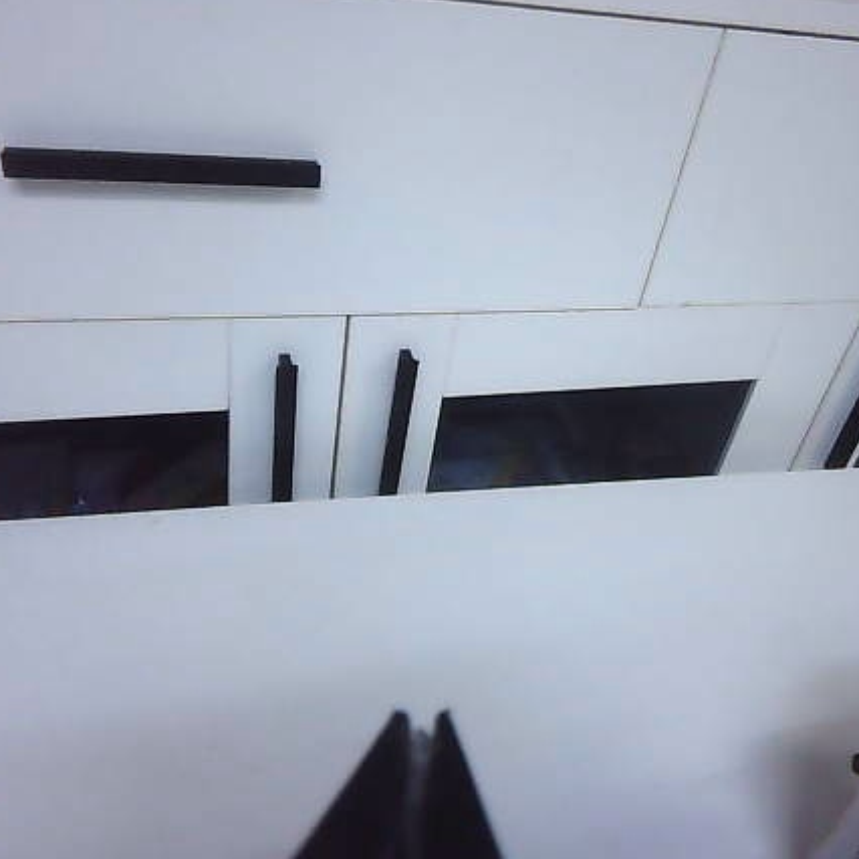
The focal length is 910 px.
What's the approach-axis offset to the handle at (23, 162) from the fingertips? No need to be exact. About 14 in.
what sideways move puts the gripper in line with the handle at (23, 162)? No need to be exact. Something like 9 in left.
